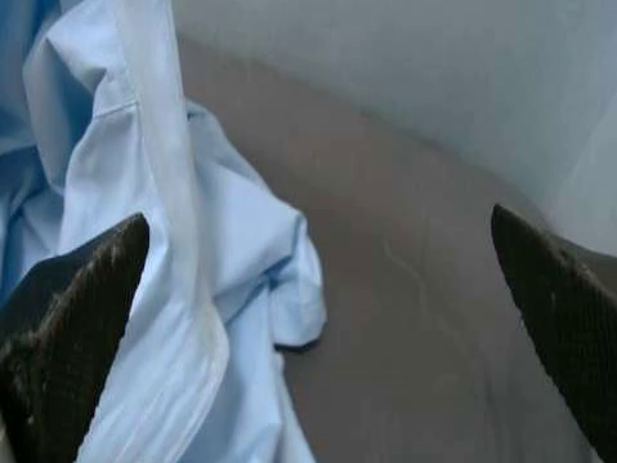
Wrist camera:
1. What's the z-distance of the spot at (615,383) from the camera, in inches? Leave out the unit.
3.3
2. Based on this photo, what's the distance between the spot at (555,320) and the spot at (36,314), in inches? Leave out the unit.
4.3
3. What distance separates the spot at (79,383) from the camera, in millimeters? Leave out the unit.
83
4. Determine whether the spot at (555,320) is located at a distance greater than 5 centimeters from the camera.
Yes
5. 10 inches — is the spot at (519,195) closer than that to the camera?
No
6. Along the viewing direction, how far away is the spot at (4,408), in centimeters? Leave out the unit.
6.8
